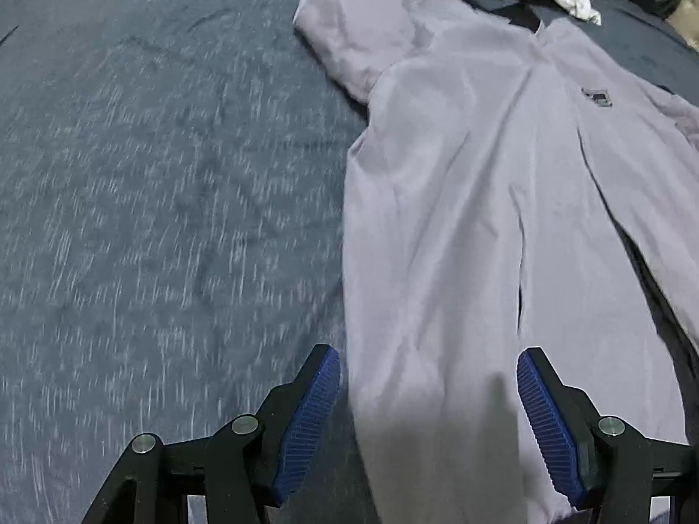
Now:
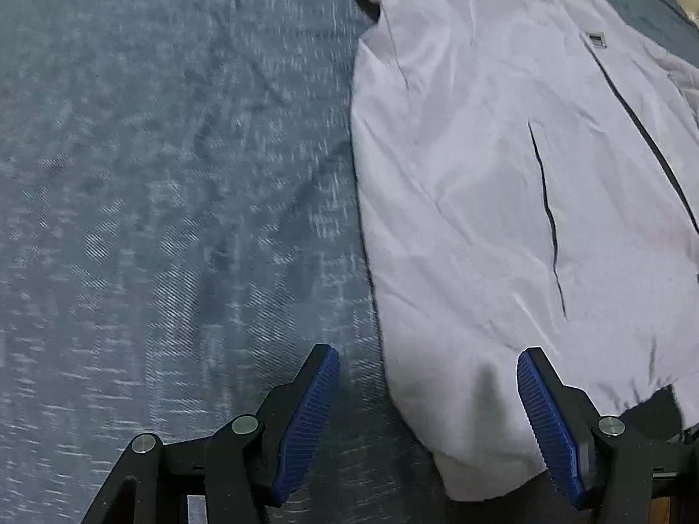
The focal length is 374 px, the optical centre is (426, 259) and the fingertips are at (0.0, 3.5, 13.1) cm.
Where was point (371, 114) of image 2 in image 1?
[360, 251]
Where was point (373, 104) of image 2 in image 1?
[361, 238]
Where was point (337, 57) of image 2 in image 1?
[329, 172]
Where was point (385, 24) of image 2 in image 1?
[373, 135]
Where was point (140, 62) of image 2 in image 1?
[131, 191]
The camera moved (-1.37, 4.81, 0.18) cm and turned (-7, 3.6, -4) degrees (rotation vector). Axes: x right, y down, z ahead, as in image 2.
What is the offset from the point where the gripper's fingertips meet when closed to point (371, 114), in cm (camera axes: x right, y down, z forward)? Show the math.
Same point in image 1: (360, 251)
Lens distortion: too large to triangulate
Estimated depth ≈ 19.2 cm
Right of the camera ≈ -3.0 cm
Down from the camera ≈ -7.9 cm
From the fingertips = (right, down, depth) - fingertips = (-3.0, -7.9, 19.2) - (0.0, 3.5, 13.1) = (-3.0, -11.4, 6.1) cm
Between the fingers? no
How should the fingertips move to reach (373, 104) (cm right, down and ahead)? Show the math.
Same point in image 1: (361, 238)
Lens distortion: too large to triangulate
Estimated depth ≈ 19.5 cm
Right of the camera ≈ -3.0 cm
Down from the camera ≈ -8.7 cm
From the fingertips = (right, down, depth) - fingertips = (-3.0, -8.7, 19.5) - (0.0, 3.5, 13.1) = (-3.0, -12.2, 6.4) cm
Between the fingers? no
